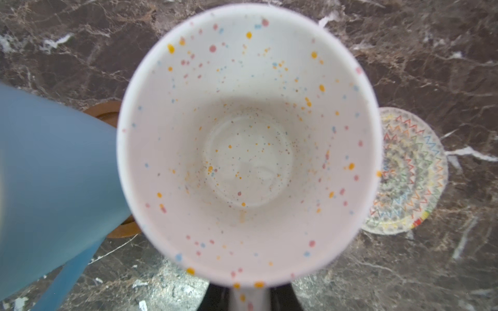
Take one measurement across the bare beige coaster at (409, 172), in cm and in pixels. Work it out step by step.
Actual span ~ 9.8 cm
Opposite edges: (400, 232), (418, 116)
Span in pixels = sqrt((418 - 400)**2 + (232 - 116)**2) = 117 px
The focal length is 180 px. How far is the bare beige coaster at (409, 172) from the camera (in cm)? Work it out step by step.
Distance = focal length * actual span / span in pixels = 180 * 9.8 / 117 = 15.1 cm
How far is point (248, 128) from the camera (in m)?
0.13
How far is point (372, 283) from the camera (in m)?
0.16
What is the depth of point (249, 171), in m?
0.13
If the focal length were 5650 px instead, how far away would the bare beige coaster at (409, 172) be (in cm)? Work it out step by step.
Distance = focal length * actual span / span in pixels = 5650 * 9.8 / 117 = 473.2 cm
